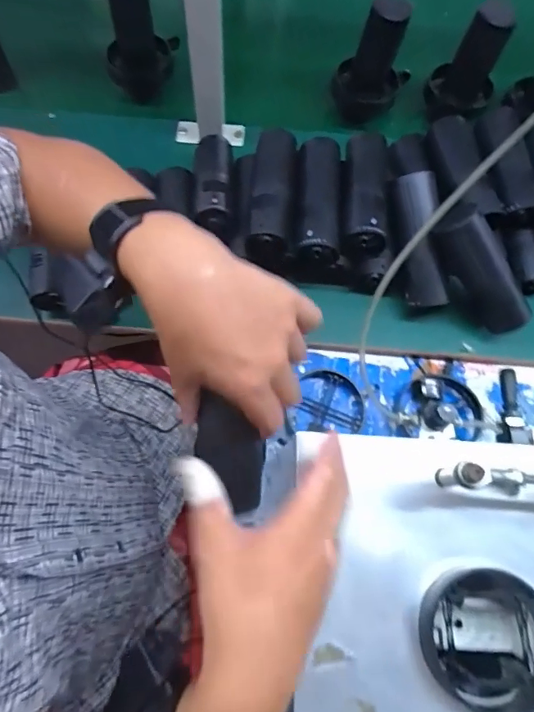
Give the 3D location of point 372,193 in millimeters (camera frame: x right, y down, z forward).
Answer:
(125, -196, 556)

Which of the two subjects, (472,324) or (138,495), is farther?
(472,324)

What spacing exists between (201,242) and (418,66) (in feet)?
2.032

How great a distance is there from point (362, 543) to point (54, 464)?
25.6 cm

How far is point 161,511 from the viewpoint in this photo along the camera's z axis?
1.923 ft

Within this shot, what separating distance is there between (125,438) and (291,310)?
336 mm

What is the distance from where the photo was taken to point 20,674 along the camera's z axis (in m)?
0.260

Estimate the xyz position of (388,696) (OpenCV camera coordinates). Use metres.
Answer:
(0.091, 0.257, 0.369)

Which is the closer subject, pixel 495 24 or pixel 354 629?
pixel 354 629

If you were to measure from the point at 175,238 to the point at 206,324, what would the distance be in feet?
0.202

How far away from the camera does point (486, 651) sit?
0.421m

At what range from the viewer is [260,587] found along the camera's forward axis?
288 mm

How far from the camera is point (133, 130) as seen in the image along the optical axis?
2.326 feet

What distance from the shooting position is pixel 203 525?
1.014 ft

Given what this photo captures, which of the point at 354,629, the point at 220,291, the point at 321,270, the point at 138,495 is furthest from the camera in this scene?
the point at 321,270

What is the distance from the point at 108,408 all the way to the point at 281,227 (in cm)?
31.5

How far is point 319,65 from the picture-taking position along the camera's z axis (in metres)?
0.788

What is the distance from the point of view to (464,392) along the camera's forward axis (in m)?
0.606

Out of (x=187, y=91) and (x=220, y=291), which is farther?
(x=187, y=91)

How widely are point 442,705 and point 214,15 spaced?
0.711m

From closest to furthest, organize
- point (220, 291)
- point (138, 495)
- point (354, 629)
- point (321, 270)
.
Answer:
1. point (220, 291)
2. point (354, 629)
3. point (138, 495)
4. point (321, 270)

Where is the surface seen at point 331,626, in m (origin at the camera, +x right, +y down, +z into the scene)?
(0.050, 0.213, 0.381)
